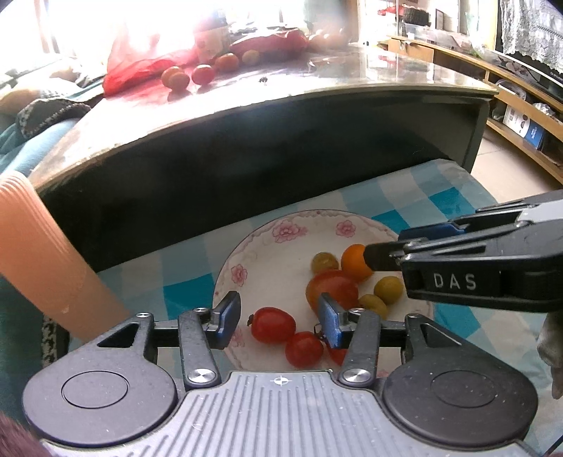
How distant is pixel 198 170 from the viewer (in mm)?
225

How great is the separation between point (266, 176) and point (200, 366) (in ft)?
0.708

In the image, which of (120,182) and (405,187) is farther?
(405,187)

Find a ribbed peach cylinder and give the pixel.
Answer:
[42, 253]

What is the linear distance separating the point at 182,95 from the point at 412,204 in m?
0.298

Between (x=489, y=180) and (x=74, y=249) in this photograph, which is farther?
(x=489, y=180)

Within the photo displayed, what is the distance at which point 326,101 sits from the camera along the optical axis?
211mm

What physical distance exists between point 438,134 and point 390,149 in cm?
9.0

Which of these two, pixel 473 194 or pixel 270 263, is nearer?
pixel 270 263

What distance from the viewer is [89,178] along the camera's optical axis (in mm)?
182

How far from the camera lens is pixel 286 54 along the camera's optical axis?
1.106ft

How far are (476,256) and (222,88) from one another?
0.869 ft

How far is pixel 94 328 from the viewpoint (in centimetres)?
16.5

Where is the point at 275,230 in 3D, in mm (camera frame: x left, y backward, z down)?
(5, -251, -7)

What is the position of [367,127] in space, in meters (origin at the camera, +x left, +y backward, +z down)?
(-0.092, -0.252, -0.117)

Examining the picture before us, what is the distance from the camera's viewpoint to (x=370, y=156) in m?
0.285

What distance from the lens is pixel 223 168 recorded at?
0.233m

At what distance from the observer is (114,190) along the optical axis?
20.2cm

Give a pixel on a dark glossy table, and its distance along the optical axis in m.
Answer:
(316, 88), 0.202 m

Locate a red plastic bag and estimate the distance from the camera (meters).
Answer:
[140, 66], 0.434 meters
